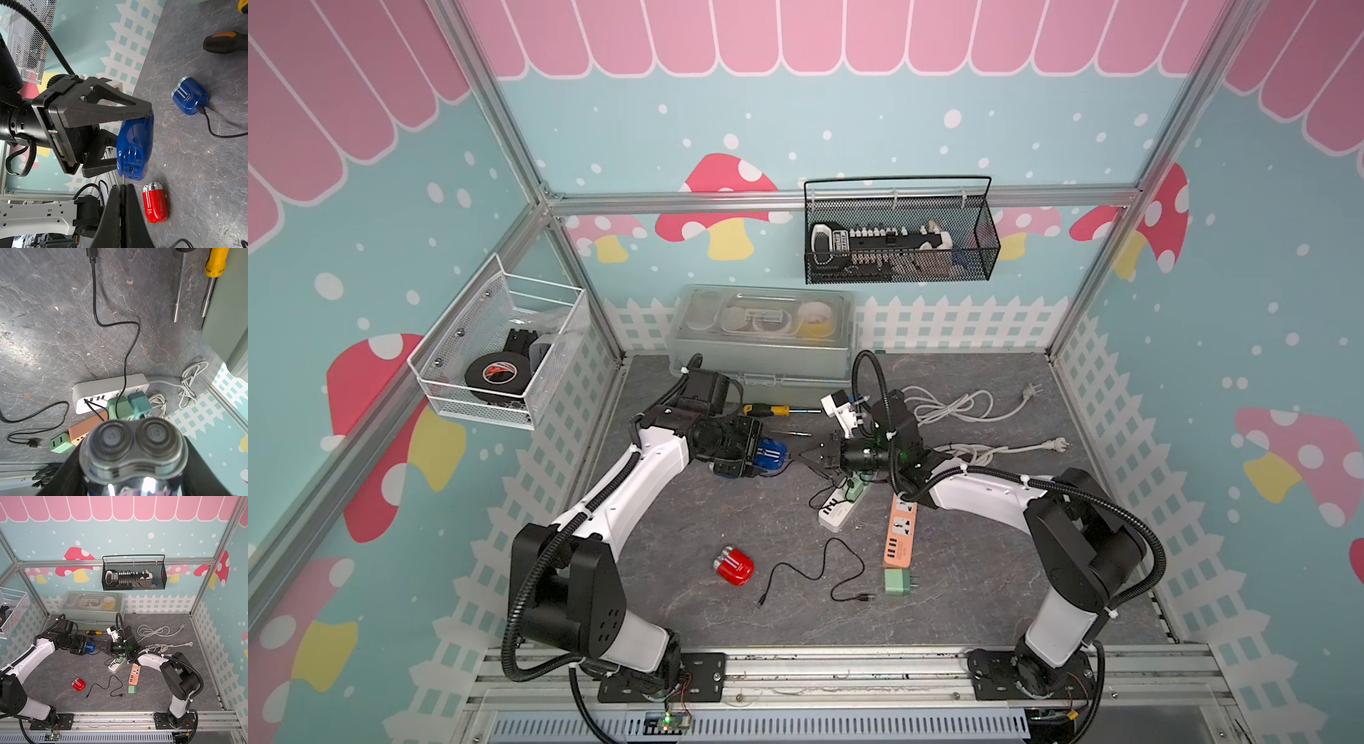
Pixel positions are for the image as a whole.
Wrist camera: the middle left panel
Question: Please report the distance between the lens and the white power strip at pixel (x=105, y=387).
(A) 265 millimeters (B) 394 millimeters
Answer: A

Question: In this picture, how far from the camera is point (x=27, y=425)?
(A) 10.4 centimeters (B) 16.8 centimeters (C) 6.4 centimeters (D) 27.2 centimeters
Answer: D

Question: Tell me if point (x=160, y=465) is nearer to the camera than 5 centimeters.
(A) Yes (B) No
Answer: B

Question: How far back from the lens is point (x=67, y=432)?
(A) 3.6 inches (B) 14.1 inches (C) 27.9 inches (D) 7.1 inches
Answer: B

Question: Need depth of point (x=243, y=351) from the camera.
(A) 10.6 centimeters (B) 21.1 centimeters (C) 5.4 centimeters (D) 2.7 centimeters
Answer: B

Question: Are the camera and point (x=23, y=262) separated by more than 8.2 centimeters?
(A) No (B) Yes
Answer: B

